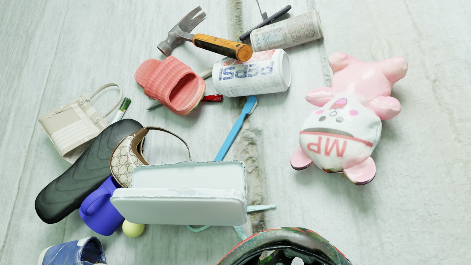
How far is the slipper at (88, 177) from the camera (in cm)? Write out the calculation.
Edge pixels: (40, 219), (139, 122)
True size across the line of sight ≈ 29.0 cm
Size in pixels = √((139 - 40)² + (219 - 122)²) = 139 px
Focal length ≈ 340 px
Depth = focal length · true size / size in pixels = 340 · 29.0 / 139 = 70.9 cm
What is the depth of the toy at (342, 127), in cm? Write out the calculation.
Edge pixels: (386, 59), (356, 184)
True size across the line of sight ≈ 20.3 cm
Size in pixels = √((386 - 356)² + (184 - 59)²) = 129 px
Depth = focal length · true size / size in pixels = 340 · 20.3 / 129 = 53.5 cm
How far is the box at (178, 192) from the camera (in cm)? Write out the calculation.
Edge pixels: (111, 196), (246, 196)
True size across the line of sight ≈ 22.6 cm
Size in pixels = 246 - 111 = 135 px
Depth = focal length · true size / size in pixels = 340 · 22.6 / 135 = 56.9 cm
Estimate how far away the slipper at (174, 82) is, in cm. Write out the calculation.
Edge pixels: (141, 64), (199, 102)
True size across the line of sight ≈ 15.1 cm
Size in pixels = √((199 - 141)² + (102 - 64)²) = 69 px
Depth = focal length · true size / size in pixels = 340 · 15.1 / 69 = 74.4 cm
